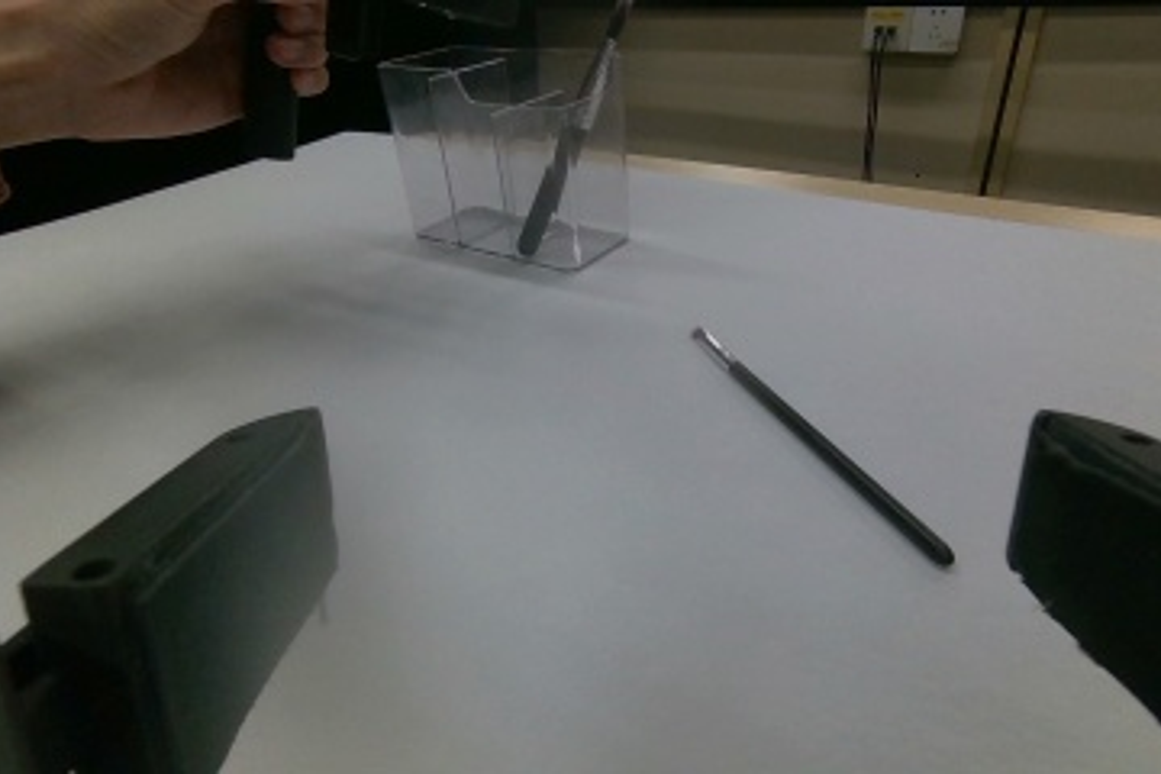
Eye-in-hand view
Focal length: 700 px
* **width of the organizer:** 0.129 meters
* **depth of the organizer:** 0.344 meters
